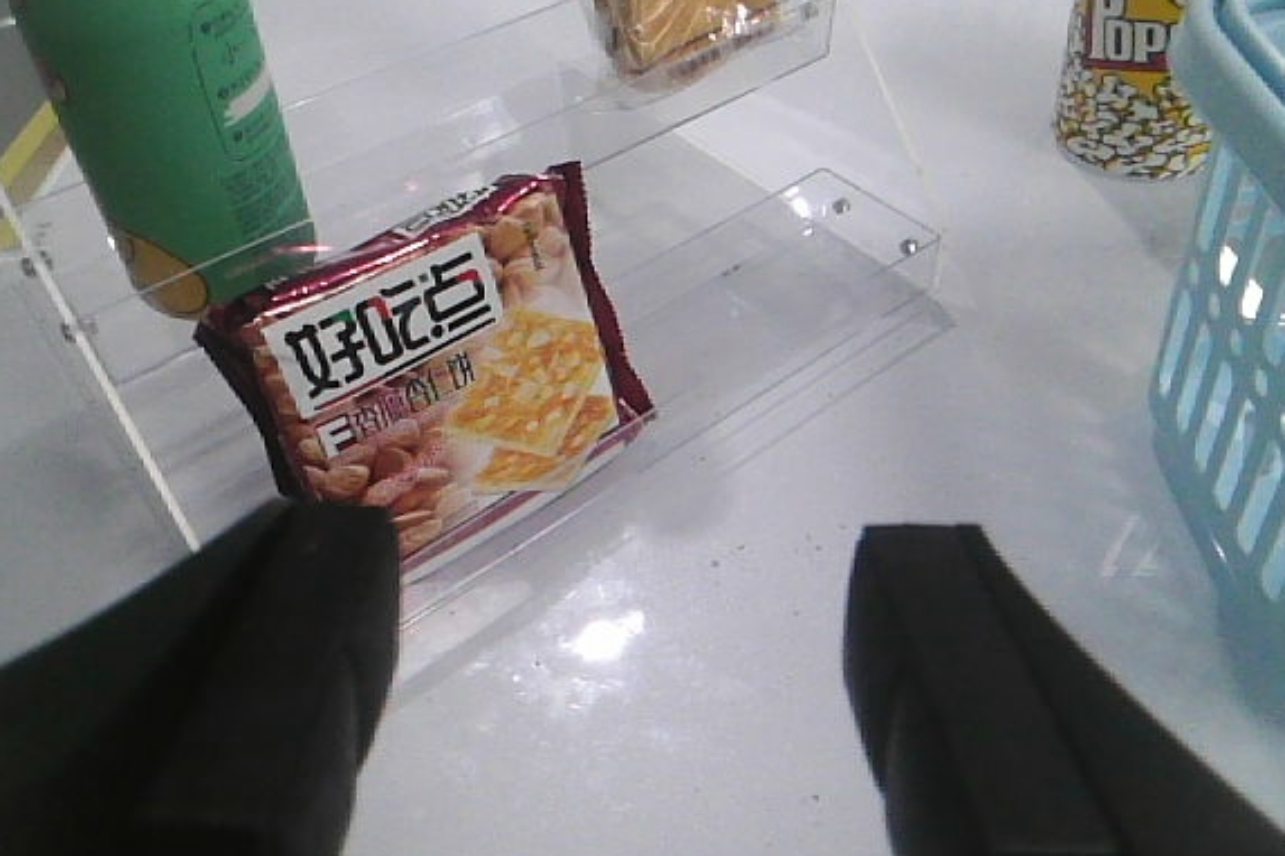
Please work out how wide the dark-red cracker pack is. (in cm) Leave out the unit.
Answer:
13.8
Give me the depth of the dark-red cracker pack. (in cm) Leave out the unit.
Answer:
38.4
Give me the range from the camera to the green bottle. (in cm) Leave out the unit.
Answer:
32.0
